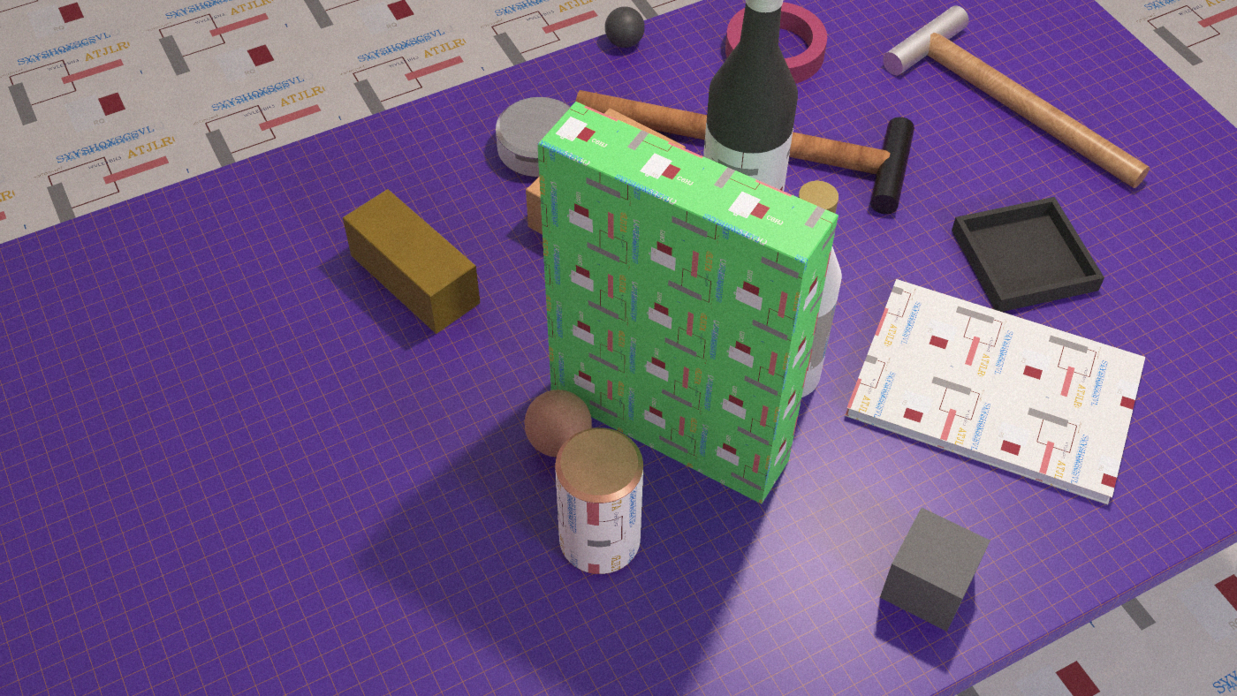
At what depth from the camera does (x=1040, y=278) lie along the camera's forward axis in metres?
1.30

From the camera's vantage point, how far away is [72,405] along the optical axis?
1210 millimetres

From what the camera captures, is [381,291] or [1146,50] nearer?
[381,291]

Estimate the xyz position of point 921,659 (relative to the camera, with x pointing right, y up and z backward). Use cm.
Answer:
(23.5, -24.2, -107.6)

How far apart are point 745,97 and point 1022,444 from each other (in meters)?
0.38

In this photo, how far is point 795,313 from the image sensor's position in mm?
947

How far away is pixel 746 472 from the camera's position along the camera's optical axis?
113.3cm

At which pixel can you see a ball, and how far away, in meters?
(625, 26), 1.456 meters

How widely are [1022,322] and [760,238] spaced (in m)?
0.44

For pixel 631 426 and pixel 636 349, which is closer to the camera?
pixel 636 349

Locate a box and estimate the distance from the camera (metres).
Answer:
(679,296), 1.006 metres

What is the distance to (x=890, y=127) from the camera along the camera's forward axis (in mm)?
1391

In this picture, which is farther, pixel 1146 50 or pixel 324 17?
pixel 324 17

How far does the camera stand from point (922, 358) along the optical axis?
4.041 ft

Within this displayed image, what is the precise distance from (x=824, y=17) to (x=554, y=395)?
612 mm

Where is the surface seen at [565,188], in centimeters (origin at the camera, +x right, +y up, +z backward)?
(-3.7, 11.4, -98.7)

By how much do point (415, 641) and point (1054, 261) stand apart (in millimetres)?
689

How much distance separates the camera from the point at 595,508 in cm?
102.7

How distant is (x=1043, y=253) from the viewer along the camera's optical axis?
1318 millimetres
